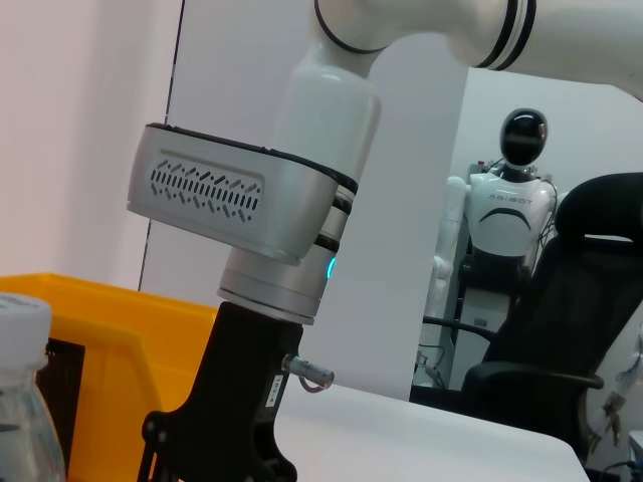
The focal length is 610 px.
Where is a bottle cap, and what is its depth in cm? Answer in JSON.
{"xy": [21, 316], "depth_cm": 18.4}
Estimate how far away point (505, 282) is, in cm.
227.7
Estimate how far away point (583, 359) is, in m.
1.634
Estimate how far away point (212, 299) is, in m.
0.851
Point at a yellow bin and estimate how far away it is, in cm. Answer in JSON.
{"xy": [100, 330], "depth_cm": 42.0}
